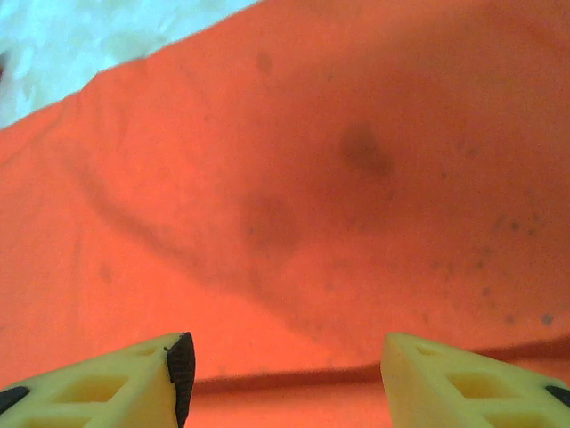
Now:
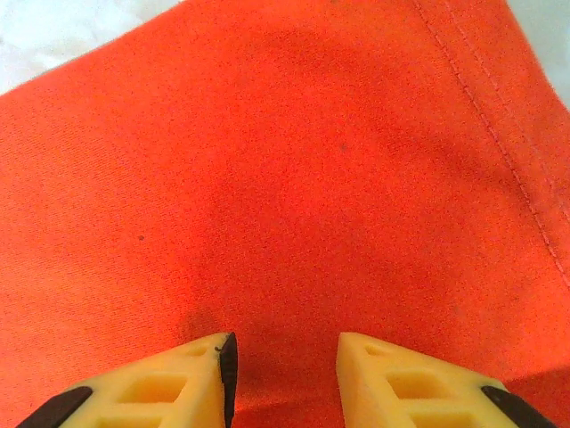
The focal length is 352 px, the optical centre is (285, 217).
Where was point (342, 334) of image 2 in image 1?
on the gripper
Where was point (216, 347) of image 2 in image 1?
on the gripper
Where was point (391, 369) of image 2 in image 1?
on the gripper
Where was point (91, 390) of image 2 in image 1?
on the gripper
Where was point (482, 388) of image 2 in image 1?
on the gripper
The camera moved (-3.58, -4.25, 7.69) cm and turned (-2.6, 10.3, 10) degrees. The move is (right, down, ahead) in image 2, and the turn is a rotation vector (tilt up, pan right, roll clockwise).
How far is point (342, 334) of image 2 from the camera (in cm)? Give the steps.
Same point in image 1: it moves with the camera, so can't triangulate
Estimated depth ≈ 8.8 cm
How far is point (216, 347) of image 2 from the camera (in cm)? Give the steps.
Same point in image 1: it moves with the camera, so can't triangulate
Estimated depth ≈ 8.1 cm
